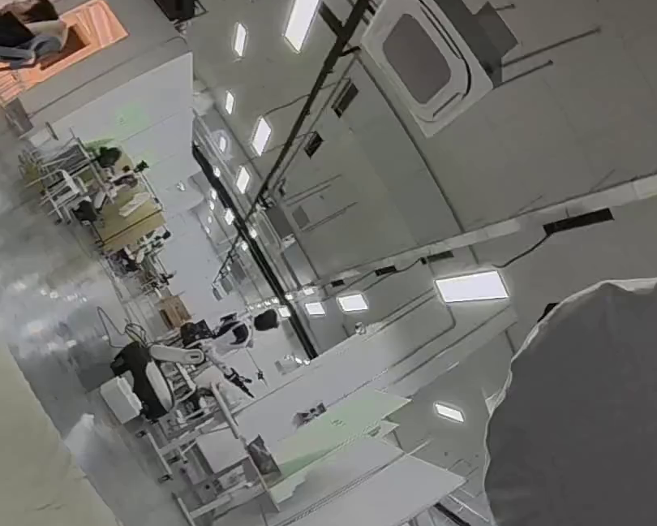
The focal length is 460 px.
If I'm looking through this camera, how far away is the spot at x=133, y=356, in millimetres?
3530 mm
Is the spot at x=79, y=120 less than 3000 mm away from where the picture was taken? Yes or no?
no
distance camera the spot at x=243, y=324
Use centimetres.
391.8 cm
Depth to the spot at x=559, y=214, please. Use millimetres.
4178 mm
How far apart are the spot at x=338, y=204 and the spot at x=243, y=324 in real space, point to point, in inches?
183.8 in
